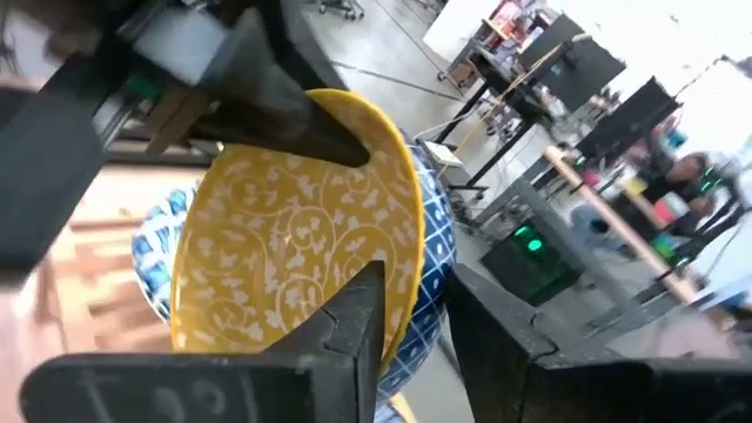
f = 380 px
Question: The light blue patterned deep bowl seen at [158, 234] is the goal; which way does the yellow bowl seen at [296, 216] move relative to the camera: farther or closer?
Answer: farther

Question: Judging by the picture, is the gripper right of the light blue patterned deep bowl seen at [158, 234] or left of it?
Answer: right

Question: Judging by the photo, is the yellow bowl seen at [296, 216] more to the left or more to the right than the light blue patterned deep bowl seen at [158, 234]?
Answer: right

